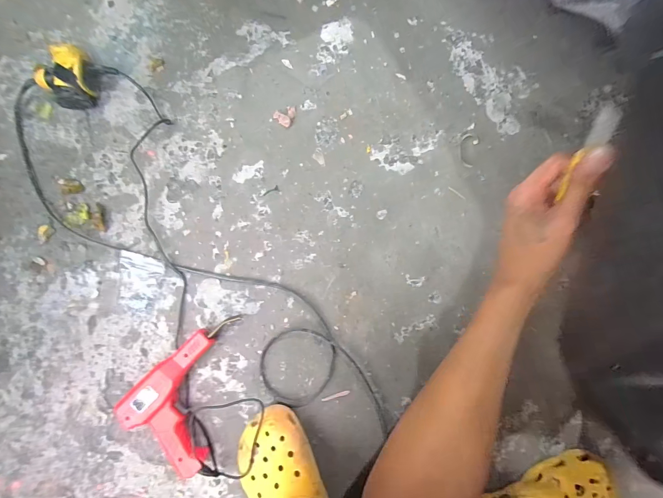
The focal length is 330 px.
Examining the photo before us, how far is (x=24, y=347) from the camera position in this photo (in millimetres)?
533

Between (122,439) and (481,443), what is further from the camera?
(122,439)

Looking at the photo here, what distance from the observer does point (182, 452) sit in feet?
1.585

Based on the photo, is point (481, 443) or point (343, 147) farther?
point (343, 147)

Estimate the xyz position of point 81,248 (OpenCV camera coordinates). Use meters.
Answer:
(-0.418, -0.001, 0.551)

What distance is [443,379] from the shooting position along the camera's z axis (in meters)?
0.296

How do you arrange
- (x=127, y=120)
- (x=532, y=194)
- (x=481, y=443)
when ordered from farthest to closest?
(x=127, y=120)
(x=532, y=194)
(x=481, y=443)

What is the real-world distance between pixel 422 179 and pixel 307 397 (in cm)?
40.1

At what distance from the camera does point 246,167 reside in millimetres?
557

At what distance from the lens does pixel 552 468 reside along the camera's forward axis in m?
0.496

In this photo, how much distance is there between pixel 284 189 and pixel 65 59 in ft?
1.300

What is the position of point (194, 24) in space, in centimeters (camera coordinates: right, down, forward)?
(-23.7, -38.8, 57.3)

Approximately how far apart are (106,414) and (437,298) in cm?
55.5

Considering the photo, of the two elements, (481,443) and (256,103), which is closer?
(481,443)

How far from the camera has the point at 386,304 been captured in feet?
1.768

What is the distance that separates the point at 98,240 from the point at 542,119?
777 millimetres

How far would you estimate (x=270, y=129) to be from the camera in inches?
22.06

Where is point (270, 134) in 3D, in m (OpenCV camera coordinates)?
(-0.103, -0.194, 0.558)

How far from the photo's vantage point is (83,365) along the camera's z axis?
527mm

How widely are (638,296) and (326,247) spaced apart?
0.397 meters

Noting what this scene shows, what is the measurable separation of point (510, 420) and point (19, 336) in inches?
31.72

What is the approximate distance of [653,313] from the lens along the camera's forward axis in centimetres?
19.5

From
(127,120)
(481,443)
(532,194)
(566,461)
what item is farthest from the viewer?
(127,120)
